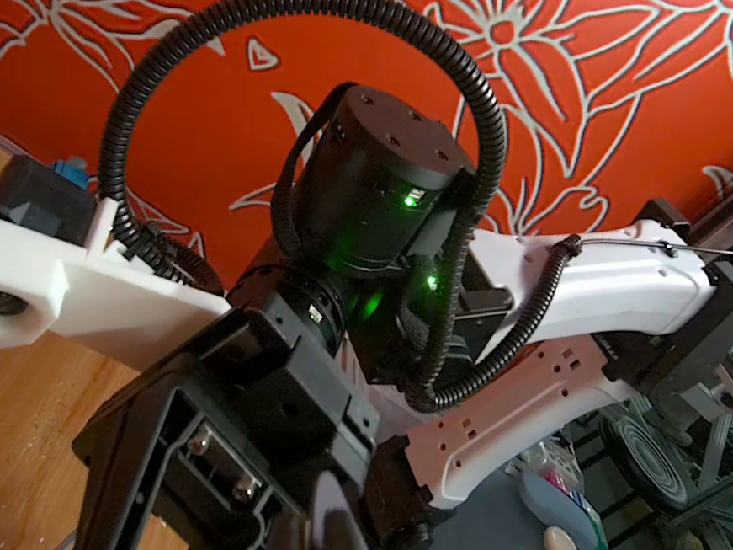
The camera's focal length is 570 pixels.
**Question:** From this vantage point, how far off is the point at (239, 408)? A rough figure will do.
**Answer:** 8 inches

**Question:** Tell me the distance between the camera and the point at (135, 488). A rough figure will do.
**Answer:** 6 inches

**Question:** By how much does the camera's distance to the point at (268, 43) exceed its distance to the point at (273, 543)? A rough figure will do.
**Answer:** 22 inches

